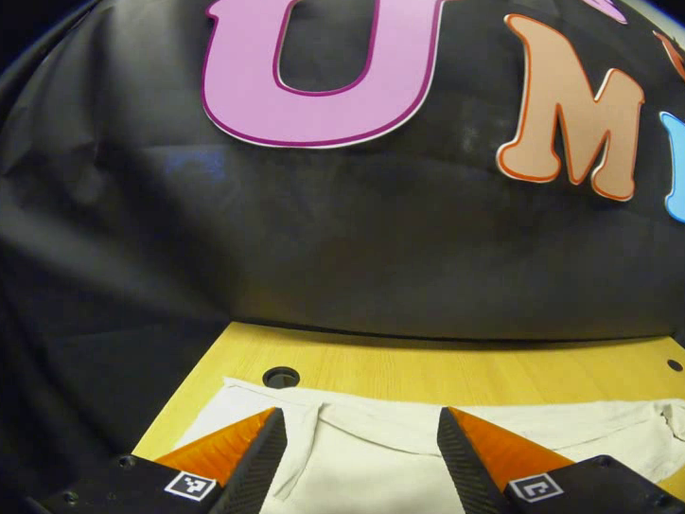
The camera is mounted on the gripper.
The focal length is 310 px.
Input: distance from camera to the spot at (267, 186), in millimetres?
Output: 315 mm
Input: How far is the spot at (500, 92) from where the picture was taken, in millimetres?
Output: 213 mm
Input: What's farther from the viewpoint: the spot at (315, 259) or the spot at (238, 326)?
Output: the spot at (238, 326)
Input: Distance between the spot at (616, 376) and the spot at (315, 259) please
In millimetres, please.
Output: 406 mm
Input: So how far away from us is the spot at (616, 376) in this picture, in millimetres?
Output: 215 mm
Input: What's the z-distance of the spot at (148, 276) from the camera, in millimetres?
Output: 442 mm
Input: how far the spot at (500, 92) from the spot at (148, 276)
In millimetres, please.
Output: 566 mm
